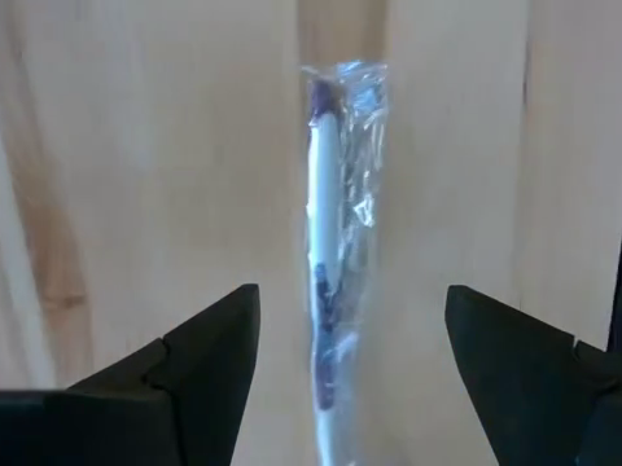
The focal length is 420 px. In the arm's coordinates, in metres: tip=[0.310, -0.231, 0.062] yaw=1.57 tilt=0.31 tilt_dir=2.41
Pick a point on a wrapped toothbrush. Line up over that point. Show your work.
Wrapped toothbrush: pixel (332, 273)
Spot straight below the gripper: (317, 275)
Error right in the image ≈ 0.005 m
Error up in the image ≈ 0.001 m
Image right, in the arm's axes = (cos(yaw), sin(yaw)) = (cos(1.57), sin(1.57)) = (0.001, 1.000)
Image up, in the arm's axes = (-sin(yaw), cos(yaw)) = (-1.000, 0.001)
Move = error right × image right + error up × image up = 0.005 × (0.001, 1.000) + 0.001 × (-1.000, 0.001) = (-0.001, 0.005) m
Goal = tip + move = (0.310, -0.231) + (-0.001, 0.005) = (0.309, -0.226) m
Distance to move = √((-0.001)² + 0.005²) = 0.005 m
Already lined up (within 0.02 m)? 0.005 < 0.02, so yes
